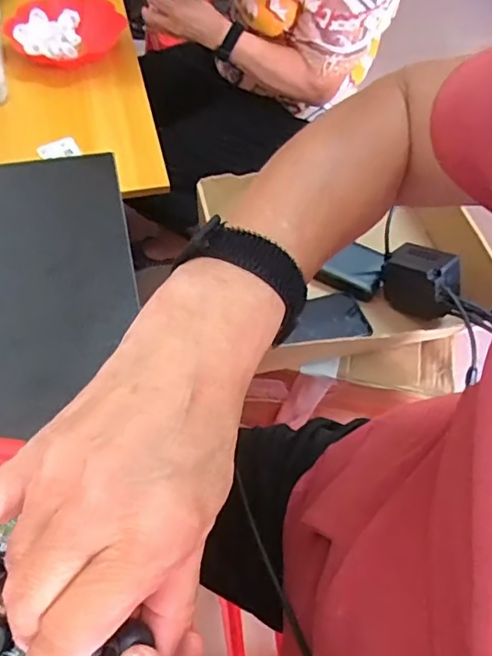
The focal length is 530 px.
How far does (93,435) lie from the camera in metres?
0.173

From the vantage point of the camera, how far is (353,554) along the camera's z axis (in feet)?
1.093

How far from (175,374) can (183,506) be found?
4.9 cm

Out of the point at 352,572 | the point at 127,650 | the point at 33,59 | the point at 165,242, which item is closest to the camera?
the point at 127,650

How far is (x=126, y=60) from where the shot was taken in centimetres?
90.5

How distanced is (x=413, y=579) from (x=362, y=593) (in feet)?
0.136

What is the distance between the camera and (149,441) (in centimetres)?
17.2

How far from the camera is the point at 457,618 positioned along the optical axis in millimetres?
266

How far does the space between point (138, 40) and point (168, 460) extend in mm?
1861

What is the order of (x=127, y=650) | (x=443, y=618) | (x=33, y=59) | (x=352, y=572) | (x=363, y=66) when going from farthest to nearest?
1. (x=363, y=66)
2. (x=33, y=59)
3. (x=352, y=572)
4. (x=443, y=618)
5. (x=127, y=650)

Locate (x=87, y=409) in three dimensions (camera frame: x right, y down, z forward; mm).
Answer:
(-58, 30, 185)

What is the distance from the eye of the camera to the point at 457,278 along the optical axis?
66.7 centimetres

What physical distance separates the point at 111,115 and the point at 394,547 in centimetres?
78.0

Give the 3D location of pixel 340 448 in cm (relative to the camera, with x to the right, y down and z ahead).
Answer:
(7.5, 10.1, 45.4)

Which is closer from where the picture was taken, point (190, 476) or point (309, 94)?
point (190, 476)

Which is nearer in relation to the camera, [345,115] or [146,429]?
[146,429]

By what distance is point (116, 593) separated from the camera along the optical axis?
15.8cm

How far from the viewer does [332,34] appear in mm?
864

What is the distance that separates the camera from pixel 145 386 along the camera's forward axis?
18.9 centimetres

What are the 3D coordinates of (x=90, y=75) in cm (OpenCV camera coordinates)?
(-27.3, -42.9, 90.0)

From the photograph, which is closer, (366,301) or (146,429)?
(146,429)

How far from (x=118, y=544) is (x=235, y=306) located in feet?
0.328

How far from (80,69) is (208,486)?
92.8cm
